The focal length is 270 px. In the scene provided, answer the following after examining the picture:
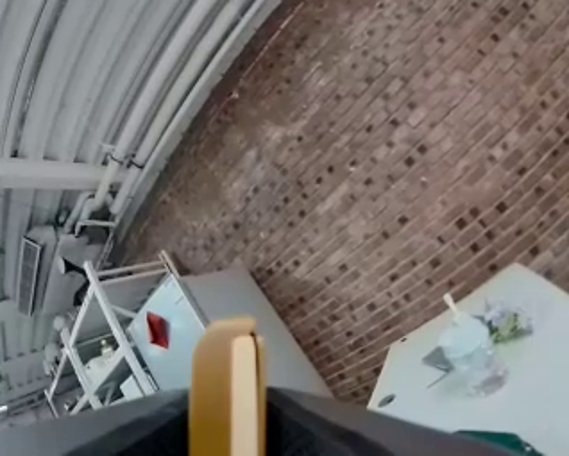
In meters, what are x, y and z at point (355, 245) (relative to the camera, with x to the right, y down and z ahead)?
(0.354, 0.087, 1.363)

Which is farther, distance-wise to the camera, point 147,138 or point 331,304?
point 147,138

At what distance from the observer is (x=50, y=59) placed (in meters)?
1.112

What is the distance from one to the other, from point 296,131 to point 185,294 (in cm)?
103.4

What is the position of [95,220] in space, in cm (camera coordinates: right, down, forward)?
(-149.7, -8.5, 185.0)

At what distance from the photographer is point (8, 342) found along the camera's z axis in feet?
8.235

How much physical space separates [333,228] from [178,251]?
117.7 centimetres

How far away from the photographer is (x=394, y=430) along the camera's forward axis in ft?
0.213

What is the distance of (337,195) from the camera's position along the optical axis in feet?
4.586

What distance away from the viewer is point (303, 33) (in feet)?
4.713

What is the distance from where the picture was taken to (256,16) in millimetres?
1503

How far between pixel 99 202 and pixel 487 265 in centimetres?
234.4

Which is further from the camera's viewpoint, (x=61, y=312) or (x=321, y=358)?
(x=61, y=312)

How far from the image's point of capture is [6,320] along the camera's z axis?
7.311 ft

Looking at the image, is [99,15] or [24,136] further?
[24,136]

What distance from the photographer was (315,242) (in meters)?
1.451

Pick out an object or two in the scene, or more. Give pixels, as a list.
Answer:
- calculator (228, 399)

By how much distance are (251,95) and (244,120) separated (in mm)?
162
